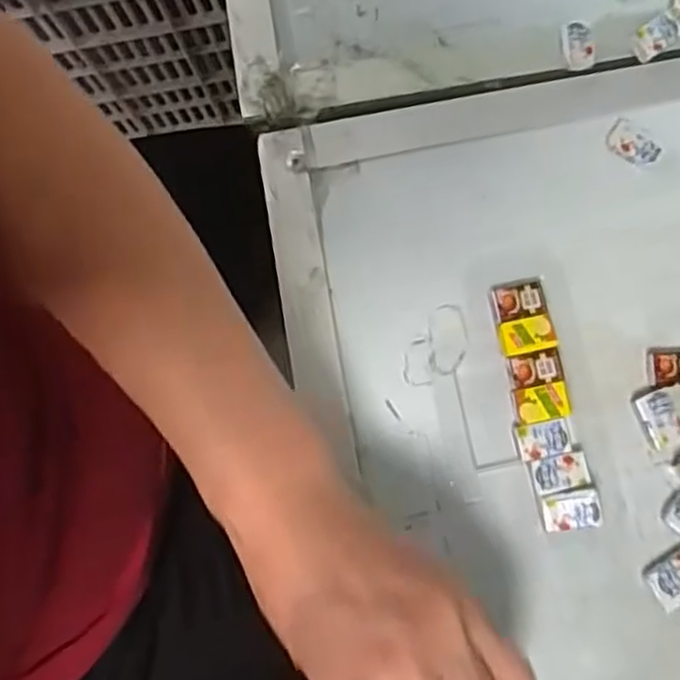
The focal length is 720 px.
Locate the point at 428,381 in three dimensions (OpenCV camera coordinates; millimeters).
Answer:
(45, 20, 359)

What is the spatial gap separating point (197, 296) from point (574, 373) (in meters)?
0.189

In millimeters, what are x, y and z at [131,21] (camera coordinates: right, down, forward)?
(-236, -364, 800)

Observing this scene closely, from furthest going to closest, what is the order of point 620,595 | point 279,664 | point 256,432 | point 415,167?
1. point 279,664
2. point 415,167
3. point 620,595
4. point 256,432

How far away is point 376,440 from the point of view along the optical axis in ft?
1.171

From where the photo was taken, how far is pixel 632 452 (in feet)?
1.133

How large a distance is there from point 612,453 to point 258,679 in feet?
1.011

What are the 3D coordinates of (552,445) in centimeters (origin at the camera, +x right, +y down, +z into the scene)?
(10.1, 4.9, 34.0)

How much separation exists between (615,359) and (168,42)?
2.456 feet

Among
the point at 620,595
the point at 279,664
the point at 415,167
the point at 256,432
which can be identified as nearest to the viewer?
the point at 256,432

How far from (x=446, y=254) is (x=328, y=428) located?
10.7 centimetres

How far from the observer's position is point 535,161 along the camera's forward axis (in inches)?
14.42

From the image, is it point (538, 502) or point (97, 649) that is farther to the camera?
point (97, 649)

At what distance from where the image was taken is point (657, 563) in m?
0.333

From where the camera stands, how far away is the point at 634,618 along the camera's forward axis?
1.092 feet

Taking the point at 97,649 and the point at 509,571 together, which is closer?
the point at 509,571

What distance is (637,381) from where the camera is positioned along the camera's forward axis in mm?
348

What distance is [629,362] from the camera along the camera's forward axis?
349mm

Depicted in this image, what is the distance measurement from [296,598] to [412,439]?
112mm

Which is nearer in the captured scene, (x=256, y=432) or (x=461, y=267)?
(x=256, y=432)

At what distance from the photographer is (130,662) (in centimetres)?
46.9

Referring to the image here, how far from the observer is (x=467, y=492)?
34.9cm

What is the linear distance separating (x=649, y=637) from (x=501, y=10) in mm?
328
